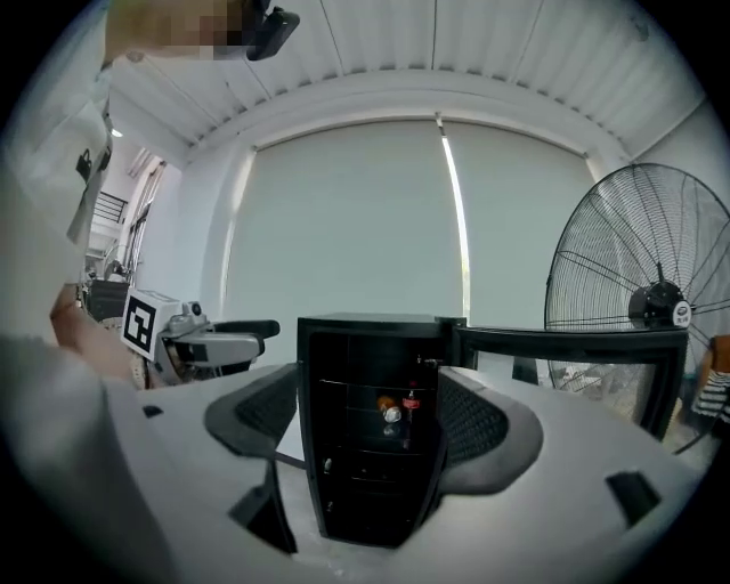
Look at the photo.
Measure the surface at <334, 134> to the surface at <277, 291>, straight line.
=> 138.6 centimeters
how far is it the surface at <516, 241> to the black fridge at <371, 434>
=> 134.1 centimeters
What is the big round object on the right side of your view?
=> A large caged fan.
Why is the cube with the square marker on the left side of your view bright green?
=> It isn't green; the cube is white with a black-and-white marker.
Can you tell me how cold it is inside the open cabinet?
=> Can't tell from the photo.
